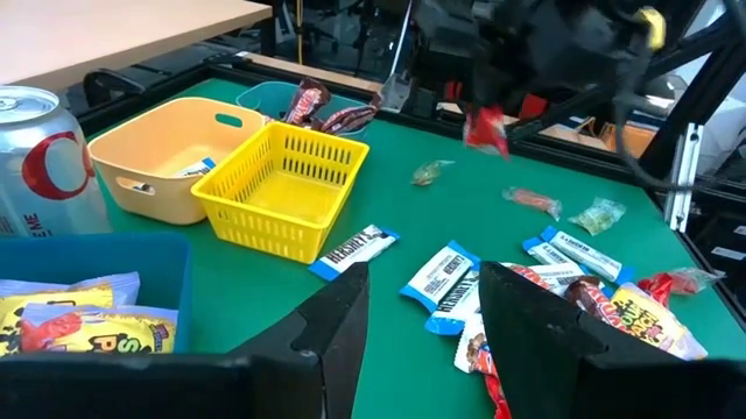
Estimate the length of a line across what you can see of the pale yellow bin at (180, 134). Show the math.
Actual span: about 16.4 cm
Opposite edges: (113, 197), (263, 118)
Span in the image = sqrt((263 - 113)^2 + (197 - 118)^2) = 170 px
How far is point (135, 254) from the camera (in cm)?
24.0
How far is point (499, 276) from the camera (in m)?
0.091
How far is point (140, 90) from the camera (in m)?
0.492
